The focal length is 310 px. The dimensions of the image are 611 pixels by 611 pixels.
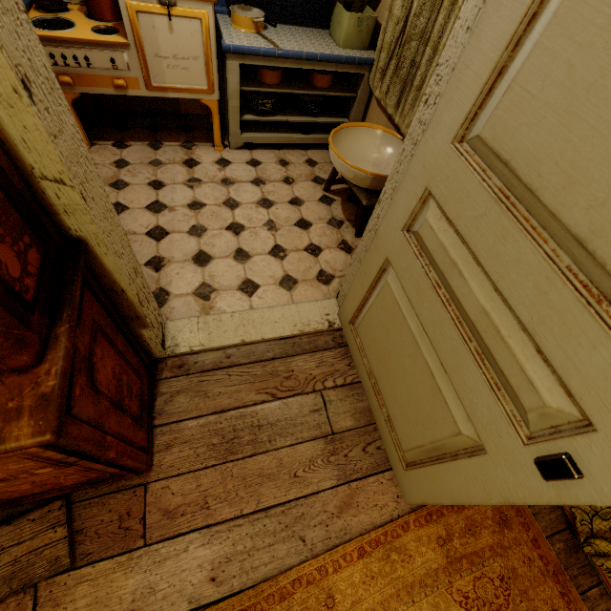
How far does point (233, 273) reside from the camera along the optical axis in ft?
7.00

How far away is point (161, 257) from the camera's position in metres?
2.11

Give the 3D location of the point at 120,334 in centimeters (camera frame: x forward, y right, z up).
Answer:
(126, -76, -12)

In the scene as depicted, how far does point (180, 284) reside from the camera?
2.02 meters

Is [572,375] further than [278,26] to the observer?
No

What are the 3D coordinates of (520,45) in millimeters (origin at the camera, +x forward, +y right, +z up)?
(733, 517, 625)

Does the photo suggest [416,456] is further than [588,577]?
No

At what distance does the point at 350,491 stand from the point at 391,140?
2.50 m

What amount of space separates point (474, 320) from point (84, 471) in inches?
57.2

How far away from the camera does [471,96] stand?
0.86 metres

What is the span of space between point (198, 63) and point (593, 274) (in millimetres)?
2772

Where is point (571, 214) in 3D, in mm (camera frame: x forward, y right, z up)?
(659, 573, 197)

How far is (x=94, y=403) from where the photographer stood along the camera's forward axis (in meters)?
0.93

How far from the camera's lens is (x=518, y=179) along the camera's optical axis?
761 mm

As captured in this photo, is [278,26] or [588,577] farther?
[278,26]

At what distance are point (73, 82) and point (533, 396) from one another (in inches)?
127

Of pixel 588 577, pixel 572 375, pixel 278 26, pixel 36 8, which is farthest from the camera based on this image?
pixel 278 26

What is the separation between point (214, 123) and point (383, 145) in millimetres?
1474

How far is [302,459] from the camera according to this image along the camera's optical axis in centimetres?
157

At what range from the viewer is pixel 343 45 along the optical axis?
2.55 metres

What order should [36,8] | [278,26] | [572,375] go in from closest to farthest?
[572,375], [36,8], [278,26]

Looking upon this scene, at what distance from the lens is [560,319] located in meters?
0.71

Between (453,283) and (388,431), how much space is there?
925mm
